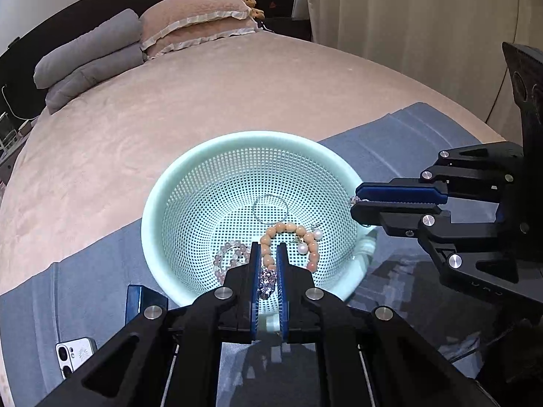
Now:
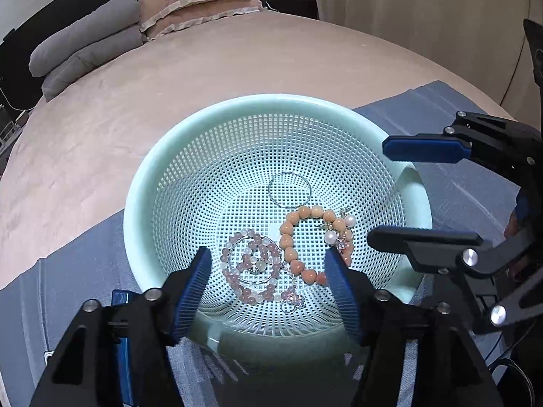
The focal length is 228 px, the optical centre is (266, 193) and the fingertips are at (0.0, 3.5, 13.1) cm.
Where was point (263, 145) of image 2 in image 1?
[249, 172]
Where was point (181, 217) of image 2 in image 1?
[182, 230]
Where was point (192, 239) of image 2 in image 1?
[191, 247]
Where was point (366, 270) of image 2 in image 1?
[327, 274]
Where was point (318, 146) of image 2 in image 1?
[295, 174]
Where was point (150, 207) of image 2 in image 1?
[161, 222]
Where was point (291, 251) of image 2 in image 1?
[268, 257]
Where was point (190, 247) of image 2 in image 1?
[189, 254]
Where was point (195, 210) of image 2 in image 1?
[194, 224]
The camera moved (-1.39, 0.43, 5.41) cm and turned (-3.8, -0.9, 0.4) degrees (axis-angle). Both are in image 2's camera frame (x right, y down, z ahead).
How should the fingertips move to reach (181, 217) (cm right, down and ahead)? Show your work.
Match in image 1: (182, 230)
Lens distortion: small
Without the rotation = (182, 230) rotated by (3.8, 0.9, -0.4) degrees = (187, 215)
Shift in x = 187 − 181 = 6 px, too small to triangulate
Depth ≈ 18.4 cm
Right of the camera ≈ -7.2 cm
Down from the camera ≈ 2.1 cm
Offset = (right, down, depth) − fingertips = (-7.2, 2.1, 18.4) − (0.0, 3.5, 13.1) = (-7.2, -1.4, 5.3) cm
Is that point where the fingertips would close? no
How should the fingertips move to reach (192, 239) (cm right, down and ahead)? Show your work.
Match in image 1: (191, 247)
Lens distortion: small
Without the rotation = (191, 247) rotated by (3.8, 0.9, -0.4) degrees = (196, 232)
Shift in y = 232 − 239 = -7 px, too small to triangulate
Depth ≈ 18.9 cm
Right of the camera ≈ -6.5 cm
Down from the camera ≈ 4.0 cm
Offset = (right, down, depth) − fingertips = (-6.5, 4.0, 18.9) − (0.0, 3.5, 13.1) = (-6.5, 0.5, 5.8) cm
Is that point where the fingertips would close? no
